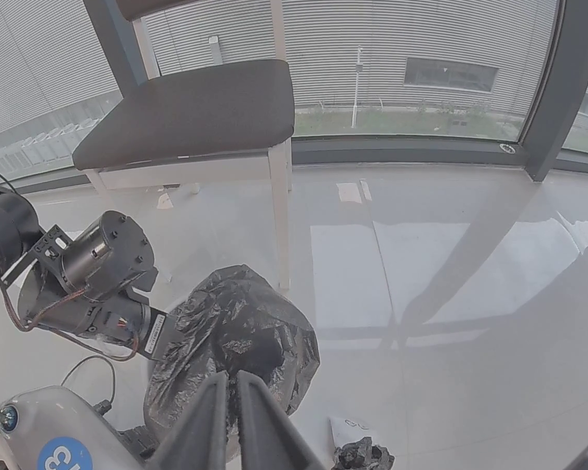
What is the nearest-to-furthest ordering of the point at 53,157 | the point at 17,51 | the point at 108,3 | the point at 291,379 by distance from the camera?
the point at 291,379 → the point at 108,3 → the point at 17,51 → the point at 53,157

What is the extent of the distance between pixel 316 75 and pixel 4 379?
138.2cm

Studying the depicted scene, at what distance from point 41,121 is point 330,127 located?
1.205 m

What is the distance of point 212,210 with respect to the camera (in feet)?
2.835

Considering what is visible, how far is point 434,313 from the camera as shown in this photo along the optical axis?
0.643 metres

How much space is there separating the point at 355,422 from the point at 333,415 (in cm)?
4.8

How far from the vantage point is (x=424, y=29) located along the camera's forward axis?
69.9 cm

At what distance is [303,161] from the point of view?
3.179 ft

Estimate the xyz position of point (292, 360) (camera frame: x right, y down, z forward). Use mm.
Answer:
(3, 171, 351)

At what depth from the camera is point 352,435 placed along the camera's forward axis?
0.446m

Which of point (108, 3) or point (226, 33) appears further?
point (226, 33)

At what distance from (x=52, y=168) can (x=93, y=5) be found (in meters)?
0.915

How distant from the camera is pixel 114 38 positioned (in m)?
0.506

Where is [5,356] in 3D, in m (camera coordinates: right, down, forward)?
(-0.864, 0.393, 0.480)

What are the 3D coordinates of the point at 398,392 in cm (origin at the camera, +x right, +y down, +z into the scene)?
(23.8, 33.2, 53.1)

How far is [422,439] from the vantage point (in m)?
0.467

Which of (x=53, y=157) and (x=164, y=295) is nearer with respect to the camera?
(x=164, y=295)

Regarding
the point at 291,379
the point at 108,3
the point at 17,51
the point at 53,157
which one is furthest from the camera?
the point at 53,157

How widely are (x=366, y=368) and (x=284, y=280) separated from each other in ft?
0.903

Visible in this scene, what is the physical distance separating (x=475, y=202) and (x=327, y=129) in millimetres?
579

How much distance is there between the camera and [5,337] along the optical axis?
51.5 centimetres

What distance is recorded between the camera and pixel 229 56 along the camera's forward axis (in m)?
0.707

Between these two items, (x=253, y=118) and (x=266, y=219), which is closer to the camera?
(x=253, y=118)
